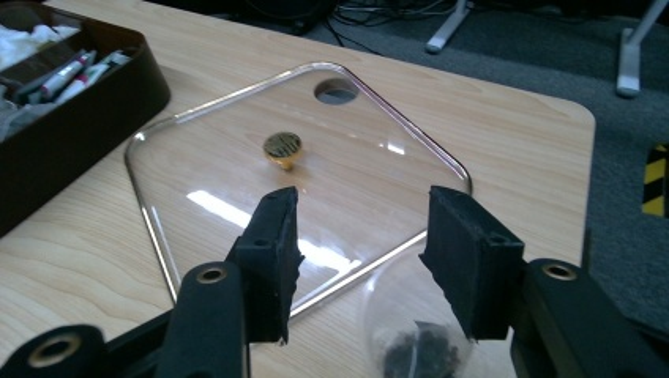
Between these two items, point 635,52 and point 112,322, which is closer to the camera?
point 112,322

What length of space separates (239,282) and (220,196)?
0.243 meters

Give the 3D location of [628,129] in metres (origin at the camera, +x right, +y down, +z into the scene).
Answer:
(1.052, -0.211, 1.214)

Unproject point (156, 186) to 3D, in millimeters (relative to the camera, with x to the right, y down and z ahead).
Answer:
(-157, -2, 304)

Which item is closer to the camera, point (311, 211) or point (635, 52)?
point (311, 211)

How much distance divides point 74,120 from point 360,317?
11.36 inches

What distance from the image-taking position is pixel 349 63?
1.350 ft

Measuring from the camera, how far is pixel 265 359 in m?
0.214

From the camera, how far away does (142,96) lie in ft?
1.128

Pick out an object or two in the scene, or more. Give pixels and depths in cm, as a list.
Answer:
- bag (418, 348): 21.2 cm
- lid (239, 158): 32.2 cm

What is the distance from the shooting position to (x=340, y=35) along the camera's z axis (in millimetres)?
1736

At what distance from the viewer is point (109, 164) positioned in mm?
324

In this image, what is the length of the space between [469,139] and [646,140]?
4.207 ft

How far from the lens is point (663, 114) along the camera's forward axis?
1253mm

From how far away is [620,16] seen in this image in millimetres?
1686

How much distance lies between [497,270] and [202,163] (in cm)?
29.7

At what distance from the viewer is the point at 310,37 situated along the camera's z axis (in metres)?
1.745

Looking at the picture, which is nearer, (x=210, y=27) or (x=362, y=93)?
(x=362, y=93)
